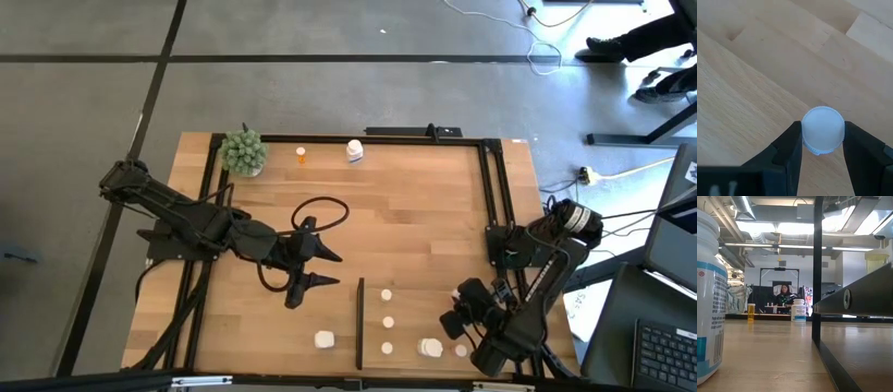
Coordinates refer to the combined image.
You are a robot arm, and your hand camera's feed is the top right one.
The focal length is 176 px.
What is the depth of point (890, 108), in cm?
20.2
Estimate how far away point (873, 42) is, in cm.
22.1
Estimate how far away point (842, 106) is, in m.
0.205
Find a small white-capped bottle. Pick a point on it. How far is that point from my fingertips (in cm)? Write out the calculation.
Where the fingertips would meet: at (823, 126), depth ≈ 10.9 cm
Small white-capped bottle: at (822, 129), depth ≈ 9.9 cm
Forward = object depth − fingertip depth = 9.9 − 10.9 = -1.0 cm
Right of the fingertips ≈ -0.2 cm
Down from the fingertips ≈ 0.0 cm
Straight-line distance = √(forward² + right² + down²) = √((-1.0)² + (-0.2)² + 0.0²) = 1.0 cm
